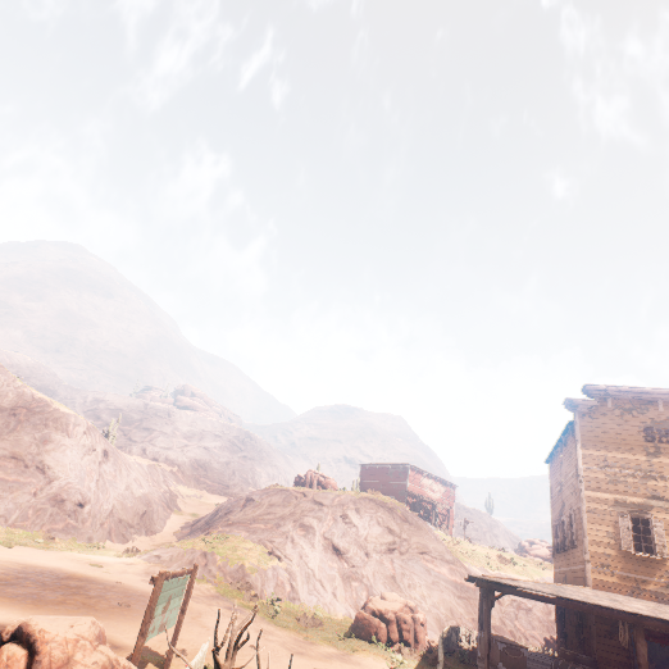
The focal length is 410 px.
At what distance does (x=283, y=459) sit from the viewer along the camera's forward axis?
253 feet

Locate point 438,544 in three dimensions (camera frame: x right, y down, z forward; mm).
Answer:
(7877, 16109, 31478)

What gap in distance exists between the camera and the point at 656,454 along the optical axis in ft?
60.2

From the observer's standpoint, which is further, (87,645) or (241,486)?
(241,486)

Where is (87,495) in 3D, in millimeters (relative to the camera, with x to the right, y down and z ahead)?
(-19746, 12911, 31290)

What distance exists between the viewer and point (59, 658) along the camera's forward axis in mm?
4995

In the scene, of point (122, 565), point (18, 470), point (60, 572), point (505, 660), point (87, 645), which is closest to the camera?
point (87, 645)

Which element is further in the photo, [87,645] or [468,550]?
[468,550]

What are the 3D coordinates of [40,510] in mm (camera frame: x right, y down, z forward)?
(-20860, 12535, 27522)

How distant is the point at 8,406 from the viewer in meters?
33.4

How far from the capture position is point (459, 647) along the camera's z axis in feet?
77.6

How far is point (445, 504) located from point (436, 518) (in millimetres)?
3264

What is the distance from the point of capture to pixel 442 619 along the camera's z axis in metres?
26.4

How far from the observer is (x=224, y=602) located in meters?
20.0

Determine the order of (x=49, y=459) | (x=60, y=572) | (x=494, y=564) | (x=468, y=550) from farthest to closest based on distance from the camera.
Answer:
(x=468, y=550), (x=494, y=564), (x=49, y=459), (x=60, y=572)

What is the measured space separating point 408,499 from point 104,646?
1846 inches

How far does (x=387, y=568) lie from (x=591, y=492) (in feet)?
51.7

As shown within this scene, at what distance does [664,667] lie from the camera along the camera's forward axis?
2054 centimetres

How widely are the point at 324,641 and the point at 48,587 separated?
36.9 ft

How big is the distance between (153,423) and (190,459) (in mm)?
9842

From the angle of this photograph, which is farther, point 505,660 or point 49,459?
point 49,459

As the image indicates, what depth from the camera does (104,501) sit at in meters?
32.4

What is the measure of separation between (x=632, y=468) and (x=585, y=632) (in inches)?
273
